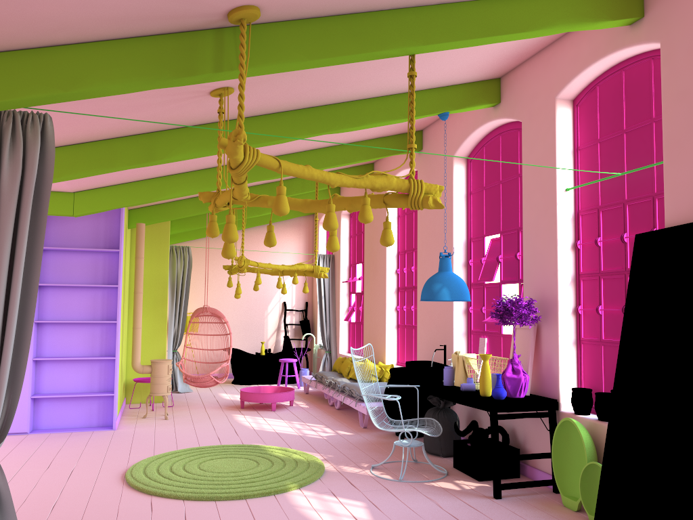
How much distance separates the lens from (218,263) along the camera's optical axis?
13663 millimetres

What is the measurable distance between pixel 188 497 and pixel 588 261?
4.04 meters

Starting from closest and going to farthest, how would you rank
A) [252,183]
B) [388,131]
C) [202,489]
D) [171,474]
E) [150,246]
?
[202,489]
[171,474]
[388,131]
[252,183]
[150,246]

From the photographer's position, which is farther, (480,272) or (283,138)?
(480,272)

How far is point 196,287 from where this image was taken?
13476 mm

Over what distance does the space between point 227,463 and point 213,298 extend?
25.9ft

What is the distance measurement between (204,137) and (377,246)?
4984mm

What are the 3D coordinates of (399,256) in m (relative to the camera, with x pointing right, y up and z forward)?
(0.86, 0.16, 9.69)

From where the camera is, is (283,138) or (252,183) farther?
(252,183)

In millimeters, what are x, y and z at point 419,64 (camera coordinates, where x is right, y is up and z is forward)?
(646, 1795, 5329)

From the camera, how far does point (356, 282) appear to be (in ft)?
40.2

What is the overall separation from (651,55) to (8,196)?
4732 mm

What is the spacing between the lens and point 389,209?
976 centimetres

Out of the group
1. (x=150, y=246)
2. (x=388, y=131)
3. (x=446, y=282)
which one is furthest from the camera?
(x=150, y=246)

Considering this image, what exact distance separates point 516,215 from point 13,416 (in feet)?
16.7

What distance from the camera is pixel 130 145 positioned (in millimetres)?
5343

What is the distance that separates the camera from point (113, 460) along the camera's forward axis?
247 inches

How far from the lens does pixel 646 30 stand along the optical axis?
455 centimetres

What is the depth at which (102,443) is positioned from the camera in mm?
7003

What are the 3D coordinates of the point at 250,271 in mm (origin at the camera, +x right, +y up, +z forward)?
(-1619, -72, 10144)

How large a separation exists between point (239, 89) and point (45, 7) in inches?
40.5

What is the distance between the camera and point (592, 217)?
5.38 metres

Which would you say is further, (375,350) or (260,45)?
(375,350)
